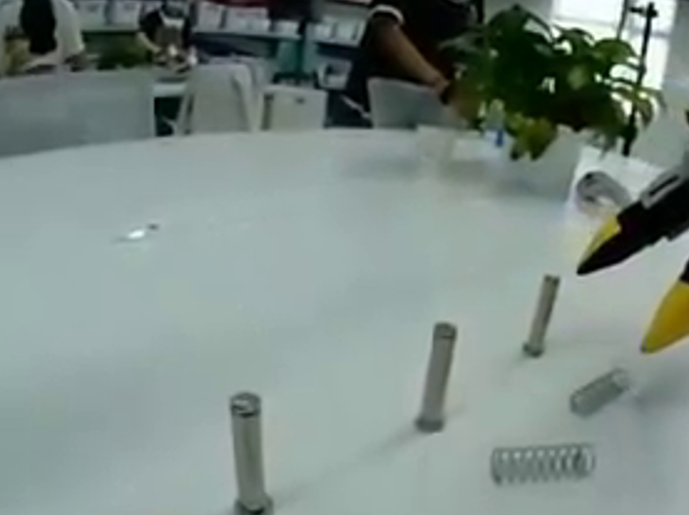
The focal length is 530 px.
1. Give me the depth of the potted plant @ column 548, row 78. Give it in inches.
29.9 inches
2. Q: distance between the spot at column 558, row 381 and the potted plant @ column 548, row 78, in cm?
61.1 centimeters
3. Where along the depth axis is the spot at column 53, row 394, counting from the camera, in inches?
10.3 inches
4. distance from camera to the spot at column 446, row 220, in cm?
64.9 centimeters
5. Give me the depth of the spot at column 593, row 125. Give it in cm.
77.9 centimeters
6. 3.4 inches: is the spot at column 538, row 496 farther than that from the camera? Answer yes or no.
yes
